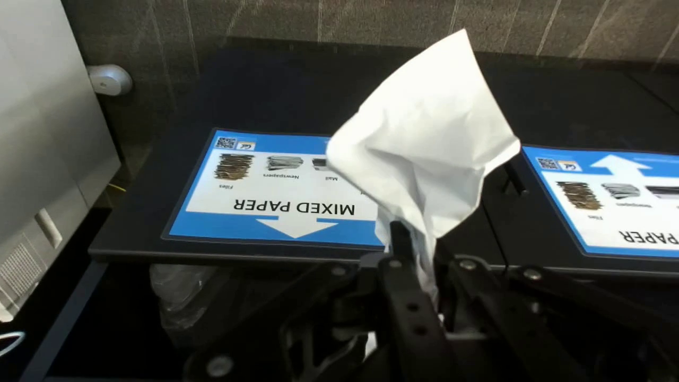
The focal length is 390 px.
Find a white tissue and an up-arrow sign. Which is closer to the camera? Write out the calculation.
White tissue: pixel (425, 139), depth ≈ 14.6 cm
Up-arrow sign: pixel (621, 166), depth ≈ 58.5 cm
Depths: 14.6 < 58.5
Closer to the camera: white tissue
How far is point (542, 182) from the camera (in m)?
0.544
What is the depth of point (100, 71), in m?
0.971
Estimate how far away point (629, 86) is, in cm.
80.9
